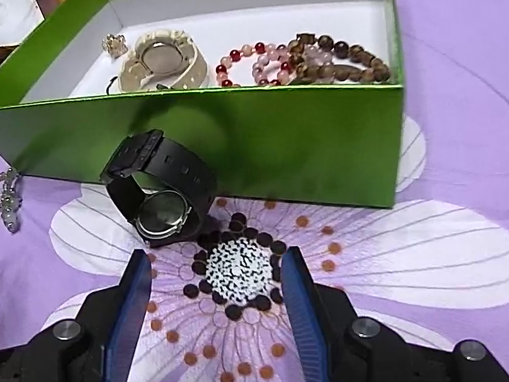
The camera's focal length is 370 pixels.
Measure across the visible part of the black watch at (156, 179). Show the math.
Physical size ≈ 5.6 cm
Opposite edges: (123, 141), (201, 233)
Apparent size = √((201 - 123)² + (233 - 141)²) = 121 px
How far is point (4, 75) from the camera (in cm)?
25.5
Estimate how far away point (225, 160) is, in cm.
17.2
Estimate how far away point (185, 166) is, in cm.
15.0
